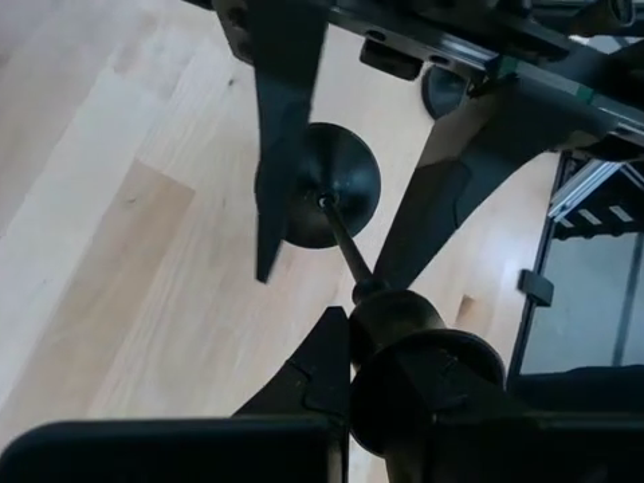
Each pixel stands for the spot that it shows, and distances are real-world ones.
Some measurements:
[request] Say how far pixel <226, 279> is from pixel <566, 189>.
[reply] 420 millimeters
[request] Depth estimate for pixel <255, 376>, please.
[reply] 335 millimeters
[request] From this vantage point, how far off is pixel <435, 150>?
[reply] 142 millimeters
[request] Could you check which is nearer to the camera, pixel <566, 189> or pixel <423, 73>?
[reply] pixel <423, 73>
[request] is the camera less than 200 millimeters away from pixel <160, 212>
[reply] no
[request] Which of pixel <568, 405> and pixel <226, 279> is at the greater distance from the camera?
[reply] pixel <568, 405>
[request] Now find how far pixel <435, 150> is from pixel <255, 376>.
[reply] 252 millimeters
